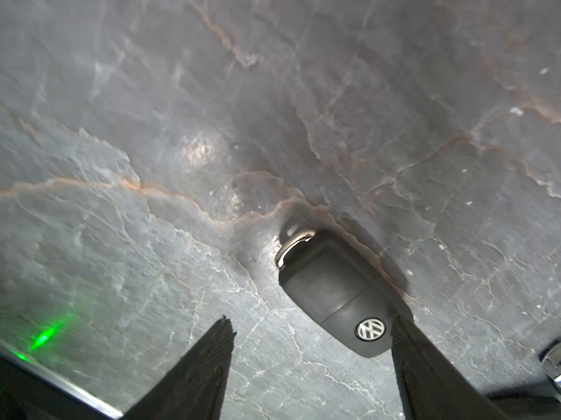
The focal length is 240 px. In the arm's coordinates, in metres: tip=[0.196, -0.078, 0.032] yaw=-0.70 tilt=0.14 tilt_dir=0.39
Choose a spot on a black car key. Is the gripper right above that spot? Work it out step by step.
Black car key: at (335, 291)
Where the gripper would land: (310, 318)
Gap right in the image ≈ 0.010 m
Gap up in the image ≈ 0.013 m
Image right, in the arm's axes = (cos(yaw), sin(yaw)) = (cos(-0.70), sin(-0.70)) = (0.765, -0.644)
Image up, in the arm's axes = (-sin(yaw), cos(yaw)) = (0.644, 0.765)
Move = gap right × image right + gap up × image up = 0.010 × (0.765, -0.644) + 0.013 × (0.644, 0.765) = (0.016, 0.004) m
New position = tip + move = (0.196, -0.078) + (0.016, 0.004) = (0.212, -0.074) m
Length of the move = √(0.016² + 0.004²) = 0.016 m
Lined up (within 0.02 m)? 0.016 < 0.02, so yes
